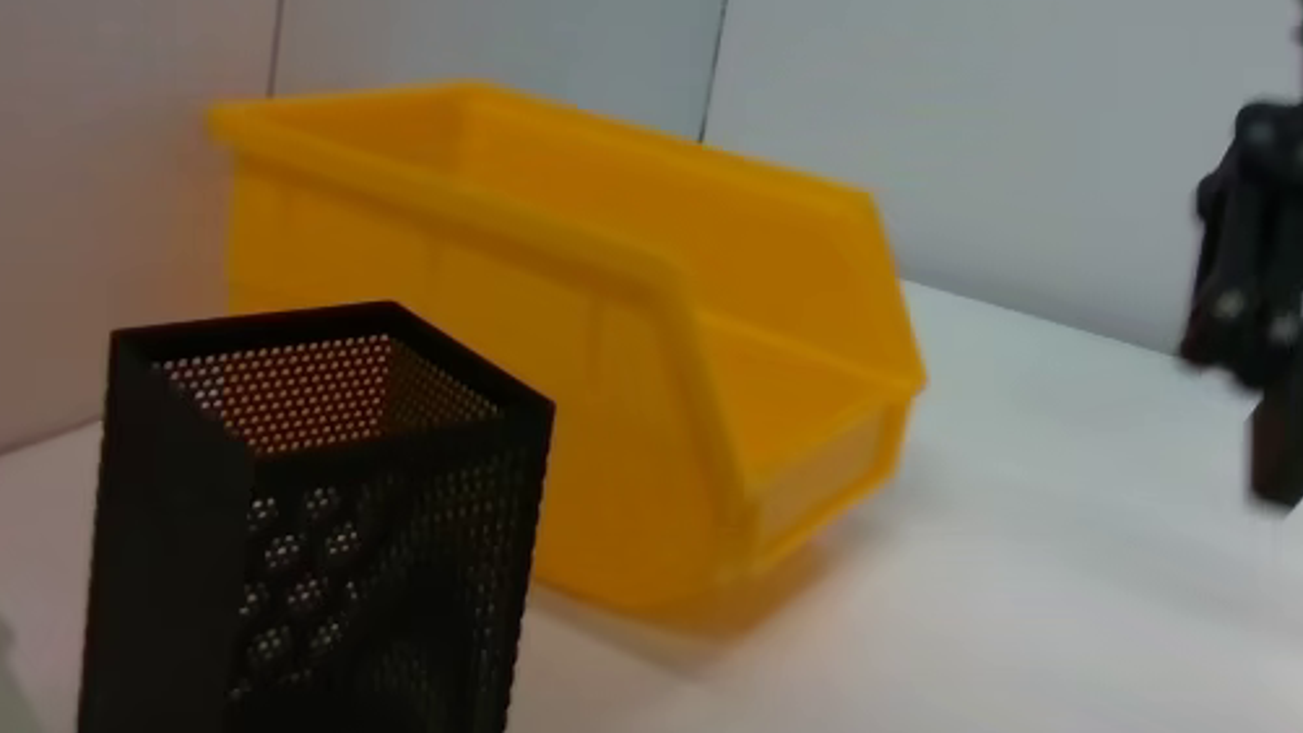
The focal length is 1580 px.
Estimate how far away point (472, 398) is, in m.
0.370
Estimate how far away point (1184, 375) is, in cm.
82.4
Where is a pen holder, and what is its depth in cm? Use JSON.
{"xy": [305, 570], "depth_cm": 31.7}
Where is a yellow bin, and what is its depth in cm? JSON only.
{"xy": [591, 336], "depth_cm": 46.2}
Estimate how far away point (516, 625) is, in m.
0.358
